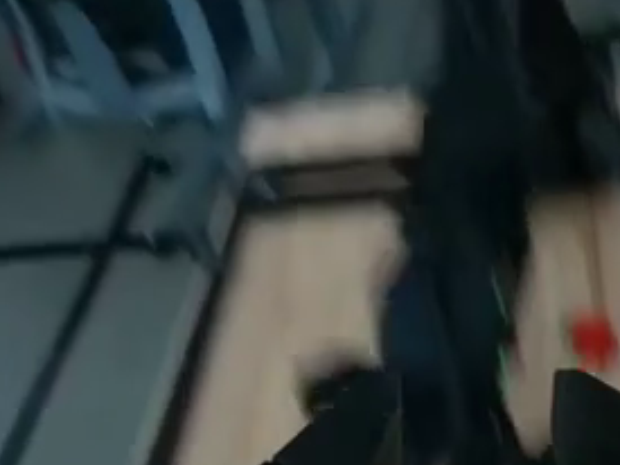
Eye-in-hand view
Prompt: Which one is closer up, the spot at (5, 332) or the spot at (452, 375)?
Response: the spot at (452, 375)

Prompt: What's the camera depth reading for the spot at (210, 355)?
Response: 0.763 metres

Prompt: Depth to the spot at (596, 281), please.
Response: 0.662 metres

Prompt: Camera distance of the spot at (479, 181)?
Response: 0.387 metres

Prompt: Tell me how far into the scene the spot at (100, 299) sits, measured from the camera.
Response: 2.198 metres

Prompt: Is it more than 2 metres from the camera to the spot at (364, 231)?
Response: no

